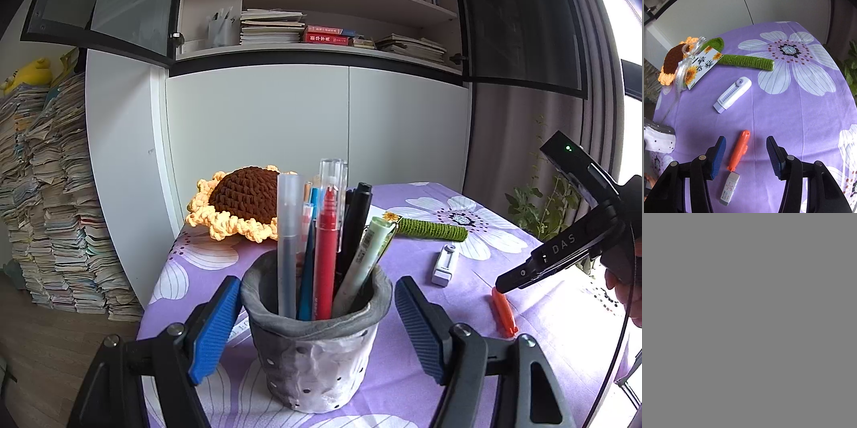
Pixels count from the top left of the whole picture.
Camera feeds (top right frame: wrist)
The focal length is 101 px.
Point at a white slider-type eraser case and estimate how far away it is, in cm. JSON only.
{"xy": [732, 95], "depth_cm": 16.8}
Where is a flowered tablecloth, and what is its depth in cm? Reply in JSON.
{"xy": [795, 123], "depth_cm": 13.6}
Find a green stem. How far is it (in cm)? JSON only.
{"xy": [746, 61], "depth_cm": 18.1}
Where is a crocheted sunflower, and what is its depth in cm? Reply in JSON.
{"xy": [672, 60], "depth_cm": 22.6}
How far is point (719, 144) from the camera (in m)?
0.096
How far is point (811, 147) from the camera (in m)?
0.116
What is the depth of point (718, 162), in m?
0.081
